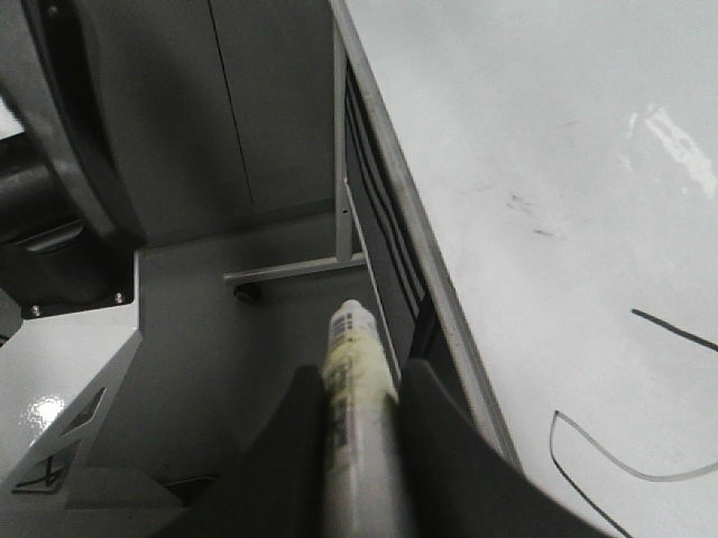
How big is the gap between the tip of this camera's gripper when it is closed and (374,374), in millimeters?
18

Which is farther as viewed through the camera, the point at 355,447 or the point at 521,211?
the point at 521,211

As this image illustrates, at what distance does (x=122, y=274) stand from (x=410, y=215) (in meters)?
0.264

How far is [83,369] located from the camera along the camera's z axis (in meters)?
0.484

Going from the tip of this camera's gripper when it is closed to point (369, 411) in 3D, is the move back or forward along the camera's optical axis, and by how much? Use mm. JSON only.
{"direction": "back", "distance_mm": 25}

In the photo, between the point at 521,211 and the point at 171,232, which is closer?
the point at 521,211

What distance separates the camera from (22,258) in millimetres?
425

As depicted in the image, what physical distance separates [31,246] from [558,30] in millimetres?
415

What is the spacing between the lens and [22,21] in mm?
127

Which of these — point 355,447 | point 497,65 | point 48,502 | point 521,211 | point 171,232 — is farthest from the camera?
point 171,232

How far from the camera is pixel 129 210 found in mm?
146

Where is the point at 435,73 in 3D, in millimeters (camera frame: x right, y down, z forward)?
(63, -161, 481)

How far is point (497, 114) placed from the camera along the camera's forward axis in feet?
1.363

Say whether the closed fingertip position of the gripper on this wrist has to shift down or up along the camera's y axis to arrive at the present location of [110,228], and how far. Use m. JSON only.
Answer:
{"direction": "up", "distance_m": 0.039}

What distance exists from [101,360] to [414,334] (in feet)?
1.105

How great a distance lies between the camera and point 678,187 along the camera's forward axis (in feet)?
0.986

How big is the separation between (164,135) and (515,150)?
0.983m

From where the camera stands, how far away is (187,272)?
148.3 cm

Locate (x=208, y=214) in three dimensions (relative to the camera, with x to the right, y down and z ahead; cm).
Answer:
(-40.3, -11.1, 142.5)

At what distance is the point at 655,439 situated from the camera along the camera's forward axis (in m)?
0.283

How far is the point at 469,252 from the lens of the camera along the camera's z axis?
404 millimetres

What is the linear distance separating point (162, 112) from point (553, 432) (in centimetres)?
105.2

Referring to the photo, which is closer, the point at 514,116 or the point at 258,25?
the point at 514,116

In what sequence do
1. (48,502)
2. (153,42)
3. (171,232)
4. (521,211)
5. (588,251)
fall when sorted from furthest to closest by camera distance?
(171,232) > (153,42) > (48,502) > (521,211) > (588,251)

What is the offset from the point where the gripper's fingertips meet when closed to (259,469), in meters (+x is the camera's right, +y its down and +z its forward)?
(-0.015, -0.003, -0.041)

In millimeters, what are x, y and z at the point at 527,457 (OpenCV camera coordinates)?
(99, 121, 333)

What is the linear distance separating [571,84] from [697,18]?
0.257 ft
